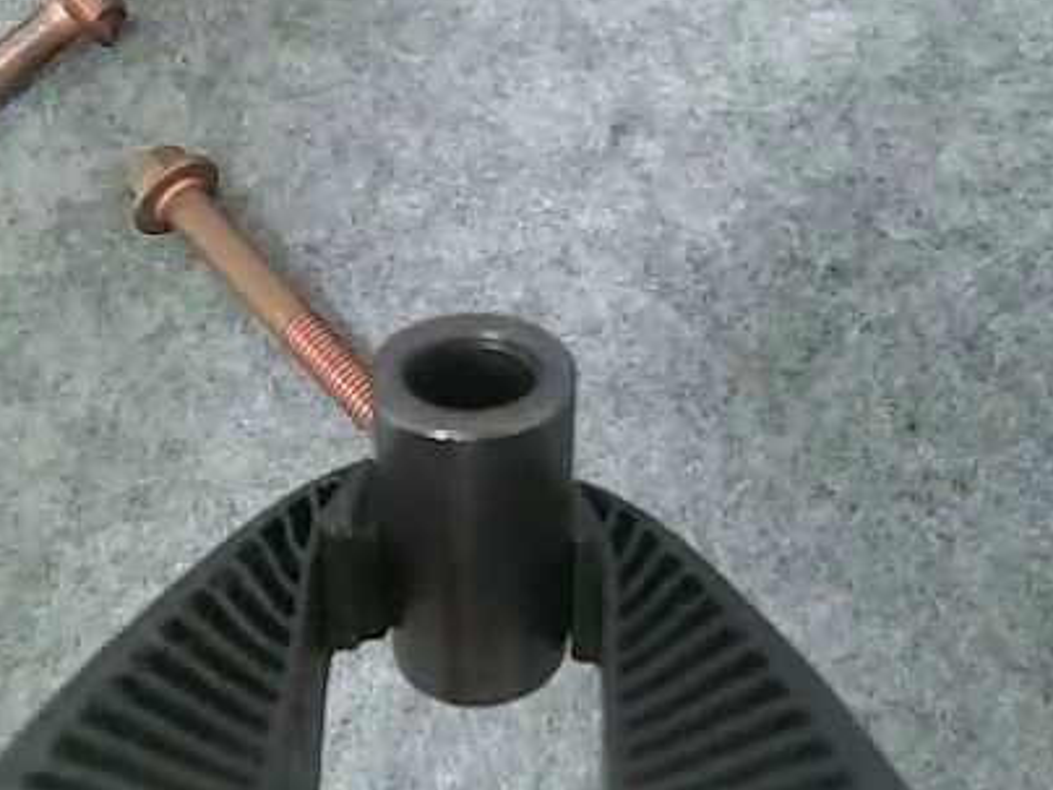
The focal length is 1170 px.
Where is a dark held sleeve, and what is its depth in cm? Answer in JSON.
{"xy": [470, 512], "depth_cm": 11.0}
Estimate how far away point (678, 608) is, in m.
0.109
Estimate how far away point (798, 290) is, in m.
0.229
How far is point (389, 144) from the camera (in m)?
0.253
